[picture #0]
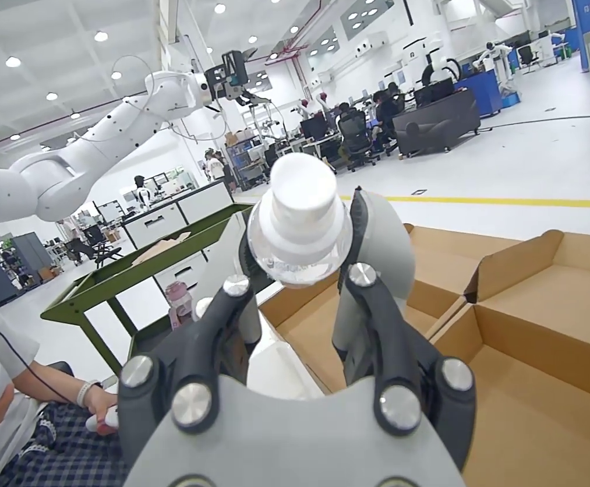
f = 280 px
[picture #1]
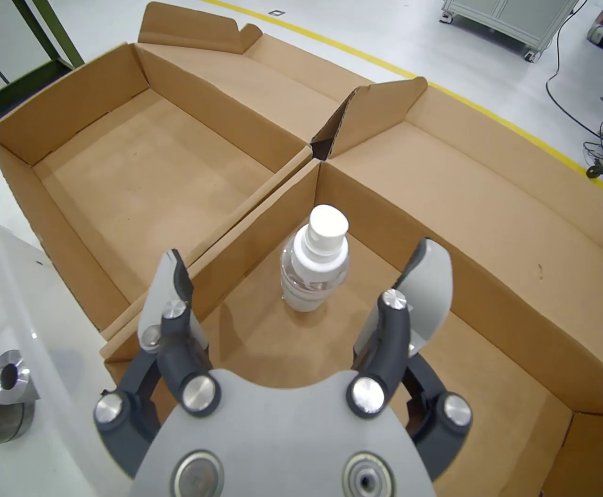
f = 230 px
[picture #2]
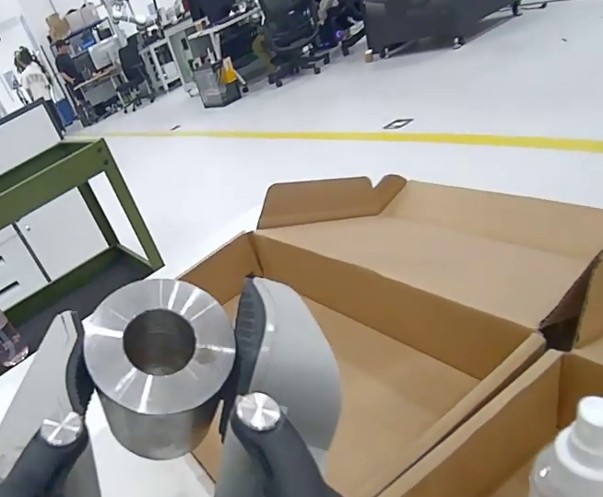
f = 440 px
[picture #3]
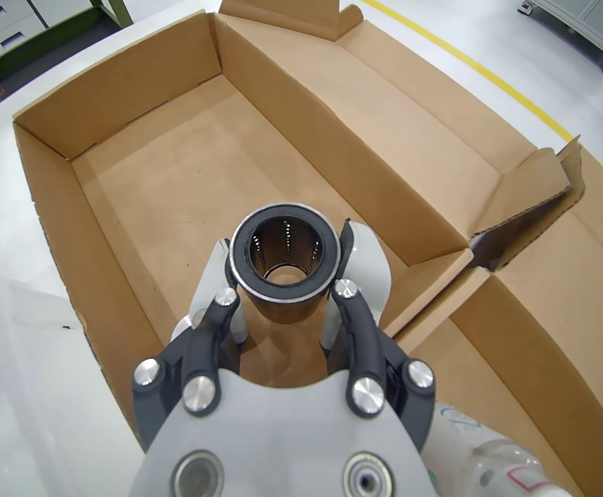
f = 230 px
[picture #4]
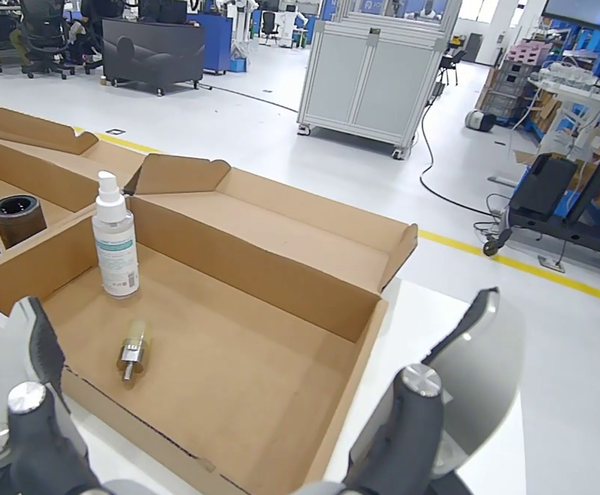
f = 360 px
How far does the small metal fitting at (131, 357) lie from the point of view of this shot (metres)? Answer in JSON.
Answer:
{"estimate_m": 0.30}
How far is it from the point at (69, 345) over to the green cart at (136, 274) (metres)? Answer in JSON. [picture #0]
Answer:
{"estimate_m": 2.63}
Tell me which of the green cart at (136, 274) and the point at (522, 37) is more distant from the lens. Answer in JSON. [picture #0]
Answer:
{"estimate": "point at (522, 37)"}
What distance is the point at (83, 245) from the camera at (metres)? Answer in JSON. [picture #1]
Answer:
{"estimate_m": 0.23}
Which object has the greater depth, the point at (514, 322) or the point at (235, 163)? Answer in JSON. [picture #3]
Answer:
{"estimate": "point at (235, 163)"}
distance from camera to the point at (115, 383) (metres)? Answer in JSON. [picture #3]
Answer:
{"estimate_m": 0.11}
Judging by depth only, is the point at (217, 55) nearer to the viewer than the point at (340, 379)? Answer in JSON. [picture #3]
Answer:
{"estimate": false}
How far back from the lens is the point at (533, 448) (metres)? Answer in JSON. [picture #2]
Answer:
{"estimate_m": 0.30}
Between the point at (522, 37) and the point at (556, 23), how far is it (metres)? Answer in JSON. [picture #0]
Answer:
{"estimate_m": 0.71}
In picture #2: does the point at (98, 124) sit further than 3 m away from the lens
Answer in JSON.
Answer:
{"estimate": true}
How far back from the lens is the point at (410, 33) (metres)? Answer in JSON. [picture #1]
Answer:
{"estimate_m": 1.80}
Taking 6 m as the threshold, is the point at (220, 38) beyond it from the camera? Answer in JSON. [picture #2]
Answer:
{"estimate": false}
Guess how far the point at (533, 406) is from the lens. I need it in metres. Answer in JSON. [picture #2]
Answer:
{"estimate_m": 0.29}
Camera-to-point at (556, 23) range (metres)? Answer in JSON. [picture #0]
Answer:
{"estimate_m": 5.02}
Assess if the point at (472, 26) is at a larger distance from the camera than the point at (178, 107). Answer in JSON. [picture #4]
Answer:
{"estimate": true}
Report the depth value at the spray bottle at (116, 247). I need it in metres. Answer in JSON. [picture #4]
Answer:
{"estimate_m": 0.35}
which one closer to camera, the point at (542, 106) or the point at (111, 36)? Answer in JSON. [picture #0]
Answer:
{"estimate": "point at (542, 106)"}
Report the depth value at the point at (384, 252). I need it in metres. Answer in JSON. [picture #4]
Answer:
{"estimate_m": 0.56}
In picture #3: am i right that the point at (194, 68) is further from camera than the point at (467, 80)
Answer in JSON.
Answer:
{"estimate": false}
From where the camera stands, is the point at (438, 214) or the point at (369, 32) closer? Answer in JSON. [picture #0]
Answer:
{"estimate": "point at (438, 214)"}
